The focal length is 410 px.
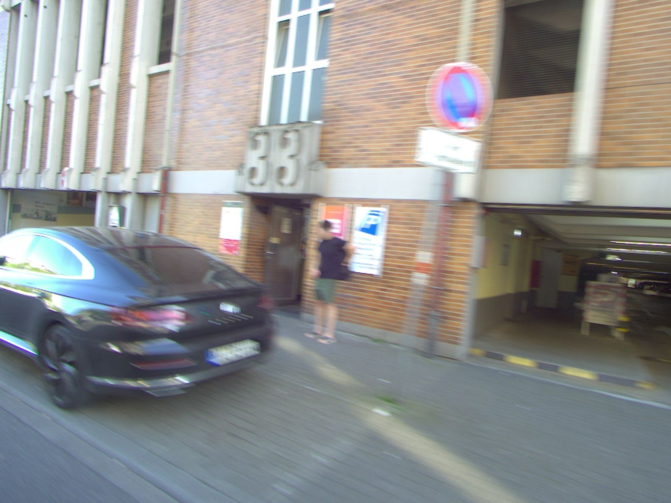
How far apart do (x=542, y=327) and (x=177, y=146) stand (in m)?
9.08

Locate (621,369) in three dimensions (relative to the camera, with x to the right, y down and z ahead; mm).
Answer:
(3904, 1553, 5580)

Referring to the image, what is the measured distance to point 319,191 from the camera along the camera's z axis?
6918 millimetres

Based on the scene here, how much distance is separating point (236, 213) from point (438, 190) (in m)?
4.01

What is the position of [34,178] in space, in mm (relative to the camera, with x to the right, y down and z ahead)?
(-9199, -2135, 12767)

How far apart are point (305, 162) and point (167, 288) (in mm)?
4145

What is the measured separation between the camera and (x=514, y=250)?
1056 cm

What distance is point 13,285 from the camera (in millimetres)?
3964

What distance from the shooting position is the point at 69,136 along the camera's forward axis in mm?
12035

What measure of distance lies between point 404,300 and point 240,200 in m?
3.81

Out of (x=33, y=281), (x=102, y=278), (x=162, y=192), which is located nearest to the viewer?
(x=102, y=278)

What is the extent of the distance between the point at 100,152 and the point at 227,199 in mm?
4703

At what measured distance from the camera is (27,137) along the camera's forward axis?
13.1 metres

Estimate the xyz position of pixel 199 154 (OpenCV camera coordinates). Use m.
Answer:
(-2.84, -1.94, 8.72)

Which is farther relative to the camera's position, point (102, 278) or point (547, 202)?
point (547, 202)

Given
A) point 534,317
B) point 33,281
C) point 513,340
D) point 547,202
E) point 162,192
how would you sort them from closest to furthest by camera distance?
point 33,281
point 547,202
point 513,340
point 162,192
point 534,317

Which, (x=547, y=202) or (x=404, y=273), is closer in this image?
(x=547, y=202)

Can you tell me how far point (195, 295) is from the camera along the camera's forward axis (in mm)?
3377

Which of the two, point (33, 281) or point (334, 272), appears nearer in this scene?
point (33, 281)

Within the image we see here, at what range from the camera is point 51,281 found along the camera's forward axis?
3648 millimetres

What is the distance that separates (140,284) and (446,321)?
408cm

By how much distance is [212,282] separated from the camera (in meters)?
3.66

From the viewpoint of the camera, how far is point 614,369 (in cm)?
556
